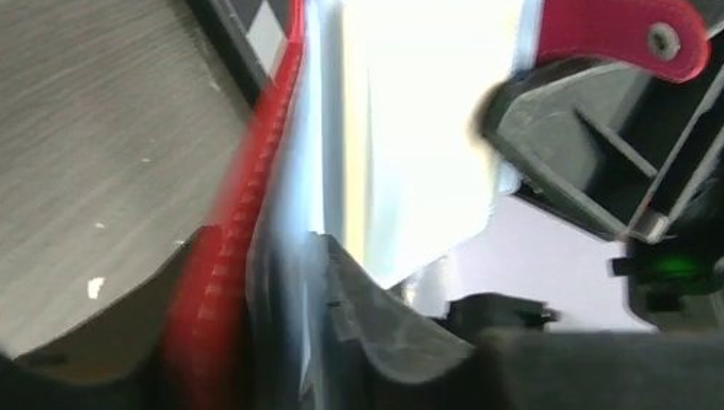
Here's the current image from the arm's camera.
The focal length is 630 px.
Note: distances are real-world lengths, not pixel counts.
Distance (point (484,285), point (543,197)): 67cm
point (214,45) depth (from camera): 35cm
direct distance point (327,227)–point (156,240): 19cm
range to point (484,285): 88cm
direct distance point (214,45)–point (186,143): 6cm
